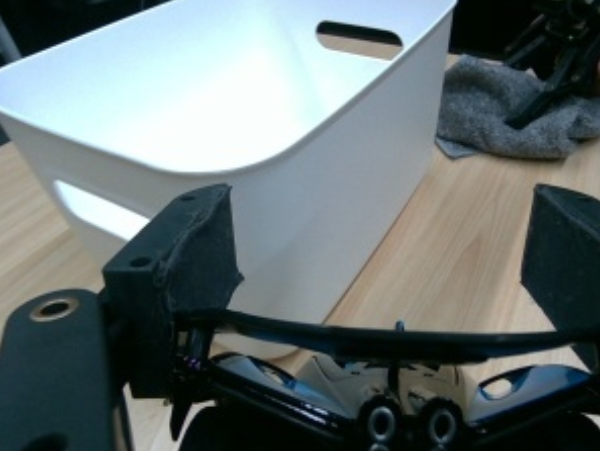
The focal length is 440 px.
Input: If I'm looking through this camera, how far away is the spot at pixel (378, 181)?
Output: 275 mm
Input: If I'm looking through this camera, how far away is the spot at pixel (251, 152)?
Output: 419 mm
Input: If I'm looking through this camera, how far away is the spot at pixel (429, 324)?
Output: 274 mm
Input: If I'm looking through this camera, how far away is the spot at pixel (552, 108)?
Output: 389 mm
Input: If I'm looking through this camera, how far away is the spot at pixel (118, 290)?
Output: 76 mm
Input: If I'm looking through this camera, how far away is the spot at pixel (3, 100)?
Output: 238 mm
